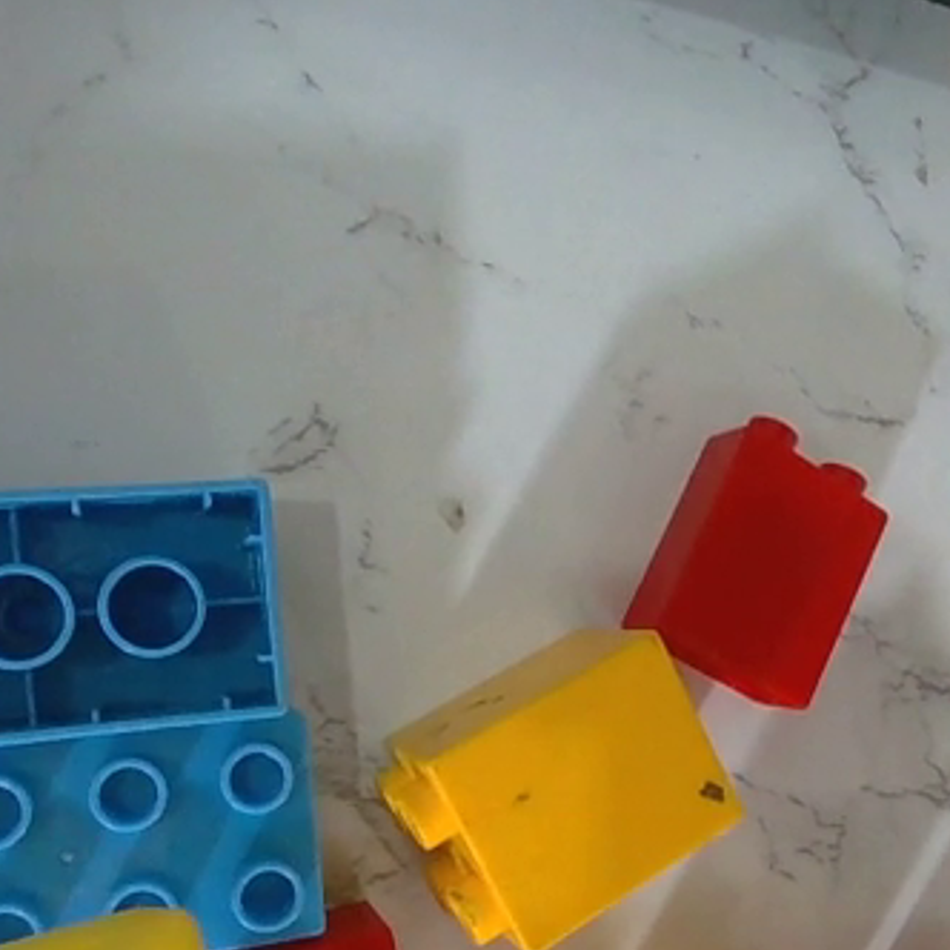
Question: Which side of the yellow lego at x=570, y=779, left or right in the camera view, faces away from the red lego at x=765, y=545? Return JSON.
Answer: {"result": "left"}

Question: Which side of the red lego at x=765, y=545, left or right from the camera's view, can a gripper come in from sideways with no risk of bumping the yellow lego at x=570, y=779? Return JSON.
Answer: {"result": "right"}

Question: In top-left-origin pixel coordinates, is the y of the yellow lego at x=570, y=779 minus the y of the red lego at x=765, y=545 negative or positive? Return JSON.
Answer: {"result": "positive"}

